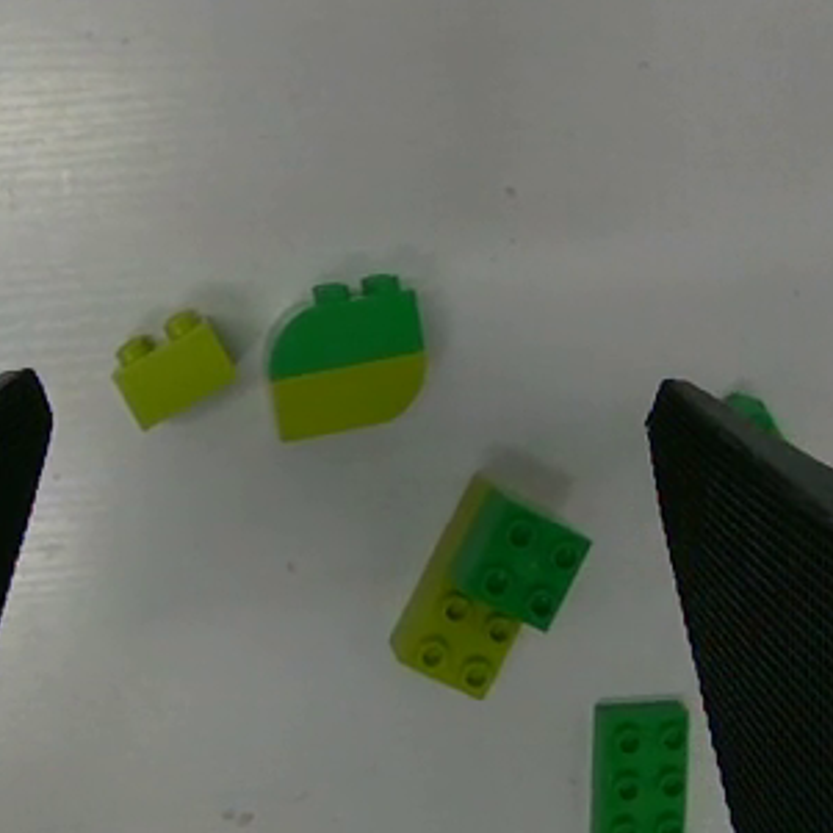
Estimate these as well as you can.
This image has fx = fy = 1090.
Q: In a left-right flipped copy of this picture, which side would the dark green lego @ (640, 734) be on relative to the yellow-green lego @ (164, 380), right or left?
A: left
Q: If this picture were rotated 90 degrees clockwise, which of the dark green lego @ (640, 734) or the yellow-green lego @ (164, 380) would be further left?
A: the dark green lego
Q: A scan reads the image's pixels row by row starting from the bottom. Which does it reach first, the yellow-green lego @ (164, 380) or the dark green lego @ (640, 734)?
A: the dark green lego
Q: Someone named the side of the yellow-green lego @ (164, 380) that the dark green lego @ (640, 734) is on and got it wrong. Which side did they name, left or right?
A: left
